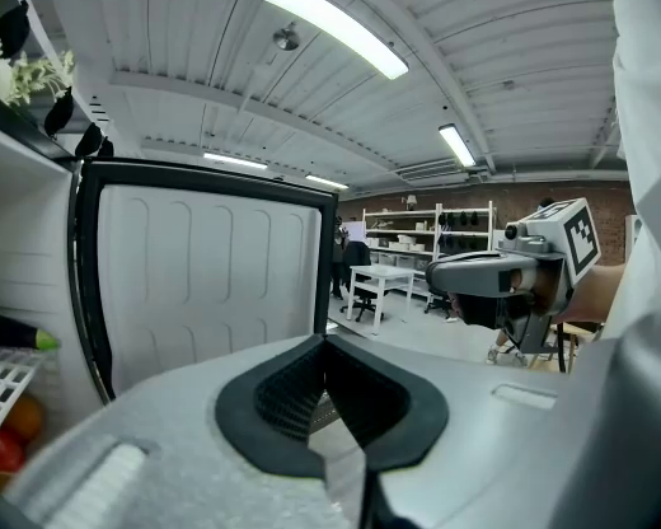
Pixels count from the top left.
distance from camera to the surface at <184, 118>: 2.00 metres
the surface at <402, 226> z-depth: 4.28 metres
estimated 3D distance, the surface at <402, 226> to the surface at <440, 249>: 1.11 metres
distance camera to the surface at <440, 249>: 3.47 metres
